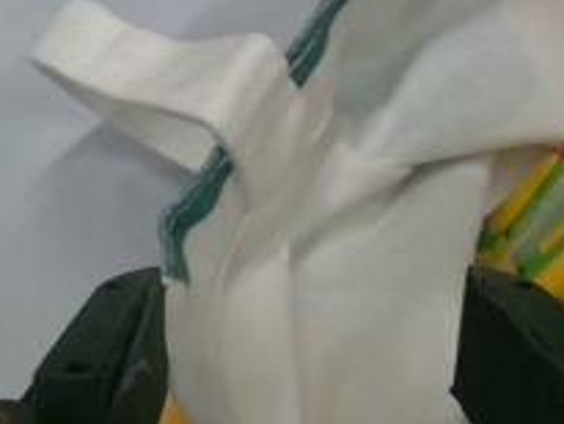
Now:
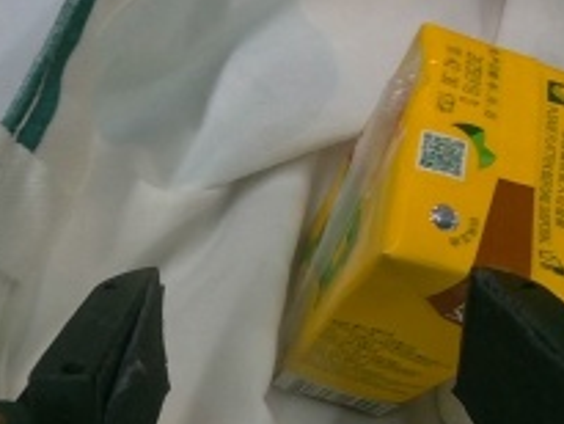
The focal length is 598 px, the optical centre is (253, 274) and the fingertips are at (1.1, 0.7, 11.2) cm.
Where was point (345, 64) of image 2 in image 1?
[542, 71]
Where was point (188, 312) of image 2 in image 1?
[372, 274]
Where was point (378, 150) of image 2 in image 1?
out of view
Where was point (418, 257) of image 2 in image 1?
out of view
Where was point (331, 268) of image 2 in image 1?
[540, 253]
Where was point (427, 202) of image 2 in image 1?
out of view
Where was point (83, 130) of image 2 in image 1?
[330, 82]
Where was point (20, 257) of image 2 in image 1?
[264, 182]
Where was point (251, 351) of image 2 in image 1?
[438, 314]
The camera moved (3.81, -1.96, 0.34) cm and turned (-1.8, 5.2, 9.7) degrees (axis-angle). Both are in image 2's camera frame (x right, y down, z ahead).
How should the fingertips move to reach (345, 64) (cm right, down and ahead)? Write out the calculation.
Same point in image 1: (542, 71)
Lens distortion: small
Without the rotation = (542, 71) rotated by (1.8, -5.2, -9.7) degrees = (443, 17)
Shift in x = 443 − 345 = 98 px
Pixels from centre = 443 − 253 = 190 px
Depth = (focal length × move right − pixels from centre × move ahead) / shift = (598 × 3.81 − 190 × 0.34) / 98 = (2278.38 − 64.6) / 98 = 2213.78 / 98 = 22.6 cm
Right of the camera = (x − centre x) × depth / focal length = (345 − 253) × 22.6 / 598 = 3.5 cm
Down from the camera = (y − centre y) × depth / focal length = (64 − 274) × 22.6 / 598 = -7.9 cm
Offset = (right, down, depth) − fingertips = (3.5, -7.9, 22.6) − (1.1, 0.7, 11.2) = (2.4, -8.6, 11.4) cm
Would the fingertips close on that exact spot? no
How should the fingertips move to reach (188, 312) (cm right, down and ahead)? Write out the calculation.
Same point in image 1: (372, 274)
Lens distortion: small
Without the rotation = (372, 274) rotated by (1.8, -5.2, -9.7) degrees = (314, 240)
Shift in x = 314 − 188 = 126 px
Pixels from centre = 314 − 253 = 61 px
Depth = (focal length × move right − pixels from centre × move ahead) / shift = (598 × 3.81 − 61 × 0.34) / 126 = (2278.38 − 20.74) / 126 = 2257.64 / 126 = 17.9 cm
Right of the camera = (x − centre x) × depth / focal length = (188 − 253) × 17.9 / 598 = -1.9 cm
Down from the camera = (y − centre y) × depth / focal length = (312 − 274) × 17.9 / 598 = 1.1 cm
Offset = (right, down, depth) − fingertips = (-1.9, 1.1, 17.9) − (1.1, 0.7, 11.2) = (-3.0, 0.4, 6.7) cm
Would the fingertips close on that exact spot? no
